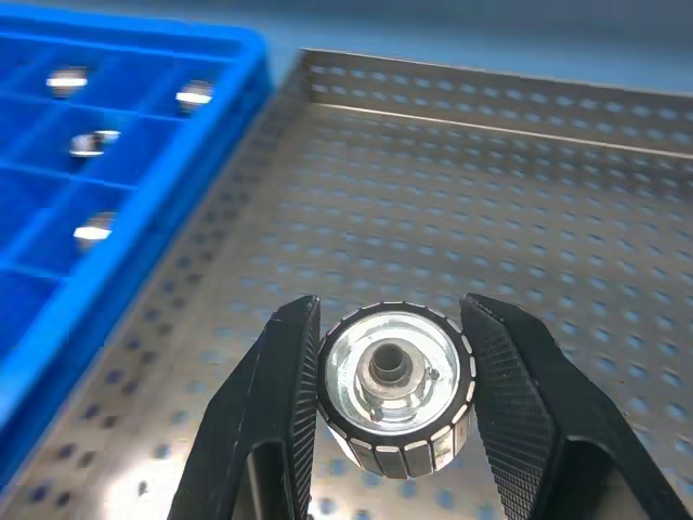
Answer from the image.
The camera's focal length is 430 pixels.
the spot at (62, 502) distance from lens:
17.7 centimeters.
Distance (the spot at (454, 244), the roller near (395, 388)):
18.7 centimeters.
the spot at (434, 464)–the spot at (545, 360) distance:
3.4 centimeters.
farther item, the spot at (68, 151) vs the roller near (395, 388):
The spot at (68, 151).
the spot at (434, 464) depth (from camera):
8.6 centimeters.
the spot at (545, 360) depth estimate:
6.8 centimeters.
